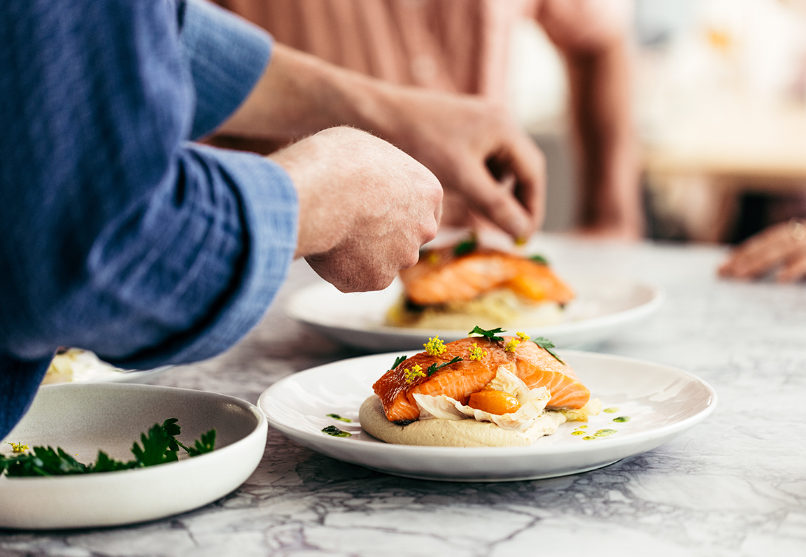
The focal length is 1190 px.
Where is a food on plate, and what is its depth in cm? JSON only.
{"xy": [477, 394], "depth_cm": 69.2}
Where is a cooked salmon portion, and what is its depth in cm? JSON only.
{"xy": [476, 375], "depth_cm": 70.5}
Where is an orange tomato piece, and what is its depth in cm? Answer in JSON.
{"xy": [494, 402], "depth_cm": 68.1}
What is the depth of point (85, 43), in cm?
54.9
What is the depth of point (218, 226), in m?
0.572
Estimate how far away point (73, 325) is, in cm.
55.6
